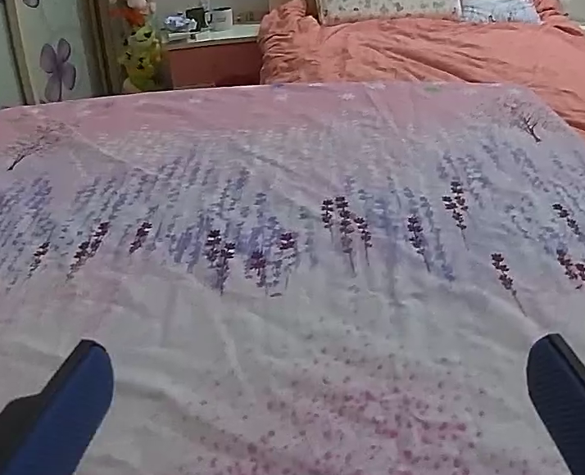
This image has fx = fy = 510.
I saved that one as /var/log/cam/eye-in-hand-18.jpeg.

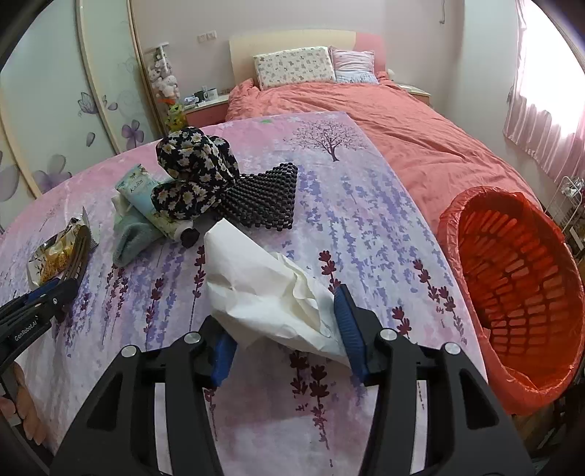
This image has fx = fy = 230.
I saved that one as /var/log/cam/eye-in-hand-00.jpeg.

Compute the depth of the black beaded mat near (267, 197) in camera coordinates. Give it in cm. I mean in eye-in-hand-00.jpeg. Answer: 17.0
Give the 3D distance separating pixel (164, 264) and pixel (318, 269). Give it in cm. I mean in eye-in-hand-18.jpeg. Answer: 9.7
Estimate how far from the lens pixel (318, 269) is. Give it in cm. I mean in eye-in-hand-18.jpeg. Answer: 30.5
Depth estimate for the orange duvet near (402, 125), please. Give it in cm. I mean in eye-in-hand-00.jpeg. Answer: 90.8
